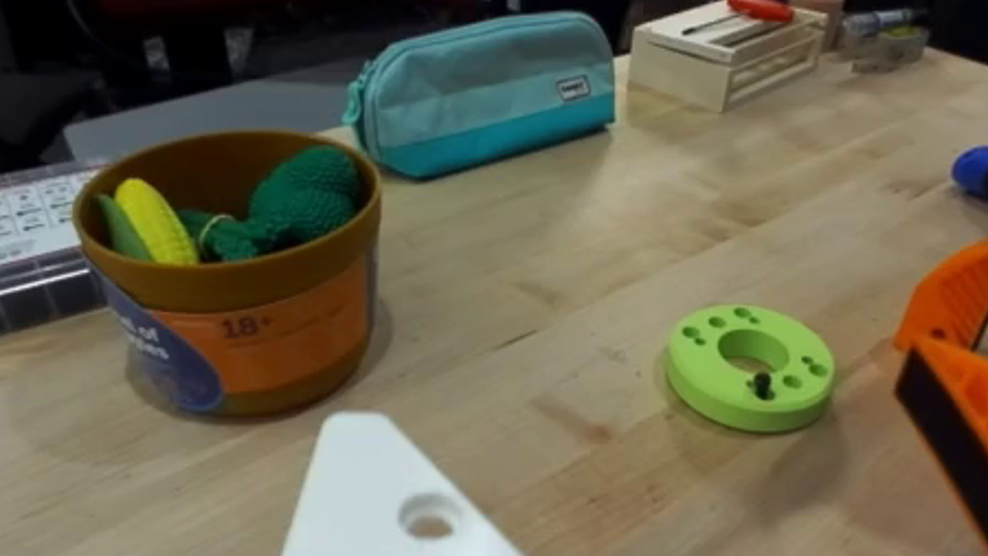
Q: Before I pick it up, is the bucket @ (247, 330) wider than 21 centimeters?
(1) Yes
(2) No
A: 2
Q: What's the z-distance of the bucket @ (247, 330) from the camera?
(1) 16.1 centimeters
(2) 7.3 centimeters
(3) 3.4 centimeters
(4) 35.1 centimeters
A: 4
